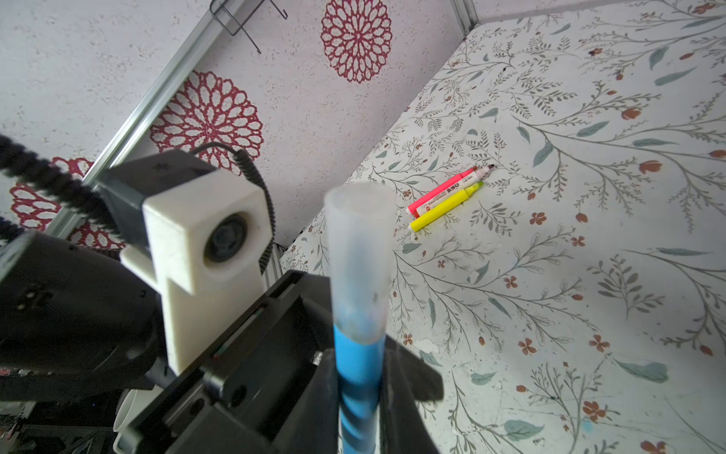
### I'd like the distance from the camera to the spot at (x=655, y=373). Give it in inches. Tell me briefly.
The estimated depth of the spot at (x=655, y=373) from the camera is 7.6in.

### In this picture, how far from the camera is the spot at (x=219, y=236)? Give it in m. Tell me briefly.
The estimated depth of the spot at (x=219, y=236) from the camera is 0.085m.

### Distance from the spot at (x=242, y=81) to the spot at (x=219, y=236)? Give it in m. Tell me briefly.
Measured in 3D, the distance from the spot at (x=219, y=236) to the spot at (x=242, y=81) is 0.540m.

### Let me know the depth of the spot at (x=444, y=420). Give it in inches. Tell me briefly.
The camera is separated from the spot at (x=444, y=420) by 10.3in.

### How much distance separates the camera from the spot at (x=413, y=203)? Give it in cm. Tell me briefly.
Along the camera's viewing axis, the spot at (x=413, y=203) is 41.9cm out.

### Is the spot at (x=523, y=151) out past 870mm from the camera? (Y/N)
N

